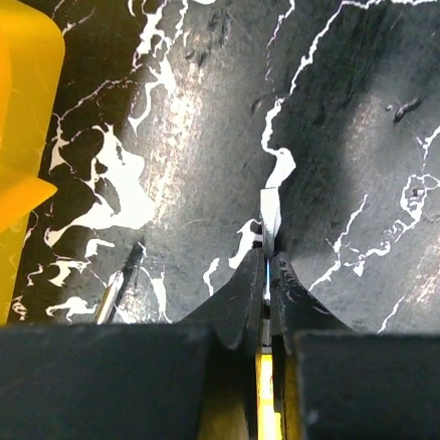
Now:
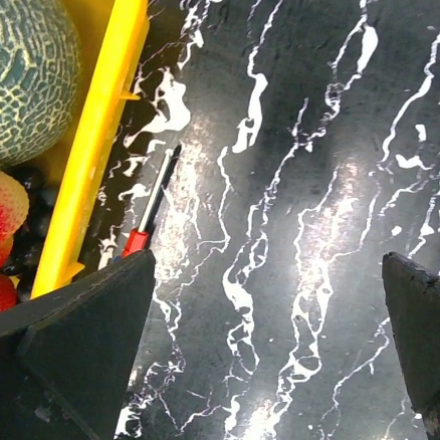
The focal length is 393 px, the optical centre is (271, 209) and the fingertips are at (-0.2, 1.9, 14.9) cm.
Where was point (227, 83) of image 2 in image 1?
[222, 161]
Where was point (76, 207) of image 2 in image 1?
out of view
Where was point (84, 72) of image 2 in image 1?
out of view
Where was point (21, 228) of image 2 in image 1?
out of view
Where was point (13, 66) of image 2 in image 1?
out of view
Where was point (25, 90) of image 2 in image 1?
out of view
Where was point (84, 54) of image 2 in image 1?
out of view
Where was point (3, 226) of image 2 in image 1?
out of view
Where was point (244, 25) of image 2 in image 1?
[259, 56]
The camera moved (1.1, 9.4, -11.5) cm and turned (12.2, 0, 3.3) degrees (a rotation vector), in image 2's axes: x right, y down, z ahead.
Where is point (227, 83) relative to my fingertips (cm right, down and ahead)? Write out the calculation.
Same point in image 1: (222, 161)
Lens distortion: small
Without the rotation = (222, 161) rotated by (-12.2, 0, -3.3) degrees = (222, 248)
Disparity in y = 248 - 83 = 165 px
Pixels from centre = 248 - 209 = 39 px
Depth = (focal length * move down - pixels from centre * move ahead) / disparity = (393 * 9.4 - 39 * (-11.5)) / 165 = (3694.2 - (-448.5)) / 165 = 4142.7 / 165 = 25.1 cm
Right of the camera = (x - centre x) * depth / focal length = (227 - 271) * 25.1 / 393 = -2.8 cm
Down from the camera = (y - centre y) * depth / focal length = (83 - 209) * 25.1 / 393 = -8.0 cm
From the fingertips = (right, down, depth) - fingertips = (-2.8, -8.0, 25.1) - (-0.2, 1.9, 14.9) = (-2.6, -9.9, 10.2) cm
Between the fingers? no
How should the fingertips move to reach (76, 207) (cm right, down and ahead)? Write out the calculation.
Same point in image 1: out of view, so can't triangulate
Depth by eye: about 21.0 cm
Right of the camera = (x - centre x) * depth / focal length = (76 - 271) * 21.0 / 393 = -10.4 cm
Down from the camera = (y - centre y) * depth / focal length = (207 - 209) * 21.0 / 393 = -0.1 cm
From the fingertips = (right, down, depth) - fingertips = (-10.4, -0.1, 21.0) - (-0.2, 1.9, 14.9) = (-10.2, -2.0, 6.1) cm
Between the fingers? no
